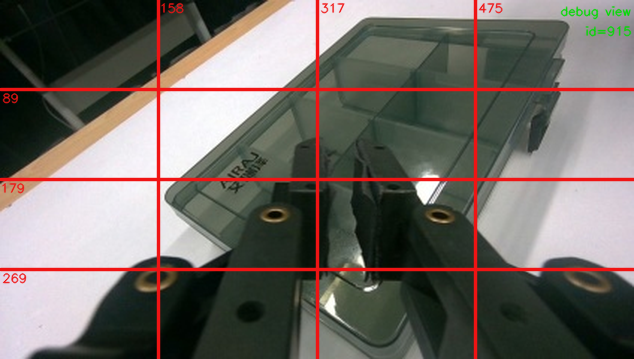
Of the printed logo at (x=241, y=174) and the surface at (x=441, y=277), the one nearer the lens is the surface at (x=441, y=277).
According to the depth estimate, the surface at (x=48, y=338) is 18.1 centimeters from the camera.
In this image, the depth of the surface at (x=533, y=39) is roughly 17.4 centimeters.
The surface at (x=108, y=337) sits 4.9 centimeters from the camera.
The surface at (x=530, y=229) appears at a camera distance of 15.8 centimeters.
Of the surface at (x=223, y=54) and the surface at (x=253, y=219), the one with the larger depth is the surface at (x=223, y=54).
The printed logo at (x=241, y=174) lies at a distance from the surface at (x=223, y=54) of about 27.2 centimeters.
